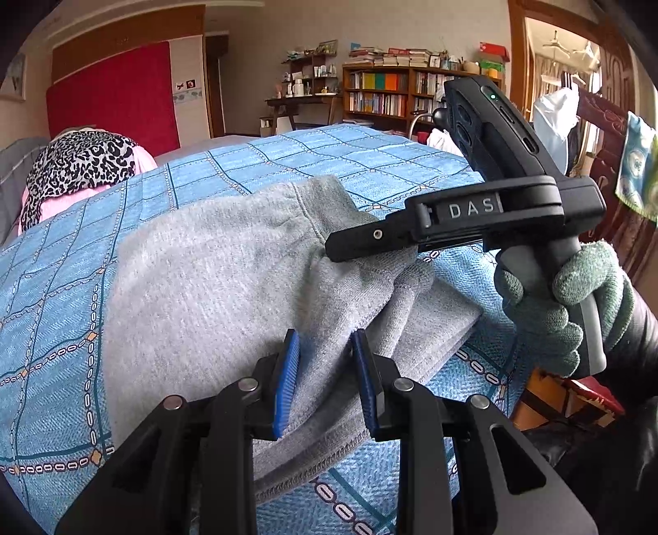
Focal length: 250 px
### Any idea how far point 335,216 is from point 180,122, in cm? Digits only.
392.7

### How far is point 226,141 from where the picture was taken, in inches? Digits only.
78.1

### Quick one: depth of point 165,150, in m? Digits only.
2.590

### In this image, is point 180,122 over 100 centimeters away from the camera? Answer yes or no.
Yes

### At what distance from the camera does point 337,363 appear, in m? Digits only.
0.110

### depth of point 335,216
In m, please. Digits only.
0.196

